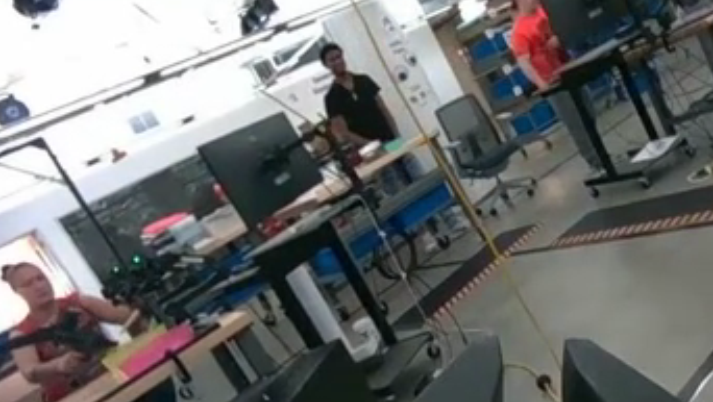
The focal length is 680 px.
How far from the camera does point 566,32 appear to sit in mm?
4293

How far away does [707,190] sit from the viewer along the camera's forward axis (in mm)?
3589

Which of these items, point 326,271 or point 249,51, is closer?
point 326,271

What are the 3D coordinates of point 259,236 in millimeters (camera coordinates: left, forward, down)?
(469, 3525, 184)

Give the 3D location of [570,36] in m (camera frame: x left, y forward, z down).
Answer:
(-1.394, 4.306, -1.075)

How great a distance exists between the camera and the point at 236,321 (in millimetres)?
2700

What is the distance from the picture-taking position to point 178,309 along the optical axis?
2947 mm

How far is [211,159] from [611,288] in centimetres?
193.5

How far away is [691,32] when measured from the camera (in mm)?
4350

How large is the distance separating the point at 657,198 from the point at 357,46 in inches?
108.16

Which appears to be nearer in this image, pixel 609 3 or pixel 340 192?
pixel 340 192

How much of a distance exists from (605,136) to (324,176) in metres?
2.62

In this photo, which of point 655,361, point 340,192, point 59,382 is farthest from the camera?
point 340,192

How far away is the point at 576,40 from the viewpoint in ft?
14.15

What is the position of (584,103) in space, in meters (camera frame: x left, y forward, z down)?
(-1.542, 4.425, -0.665)

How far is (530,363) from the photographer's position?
9.365ft

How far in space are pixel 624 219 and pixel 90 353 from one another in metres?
2.90

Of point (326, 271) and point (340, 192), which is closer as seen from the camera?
point (340, 192)

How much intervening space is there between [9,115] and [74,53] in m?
0.59

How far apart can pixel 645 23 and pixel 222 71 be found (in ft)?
10.19

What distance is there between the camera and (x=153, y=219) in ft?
17.11

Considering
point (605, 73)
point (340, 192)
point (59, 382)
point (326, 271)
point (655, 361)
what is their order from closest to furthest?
point (655, 361)
point (59, 382)
point (340, 192)
point (326, 271)
point (605, 73)

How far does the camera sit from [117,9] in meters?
5.00
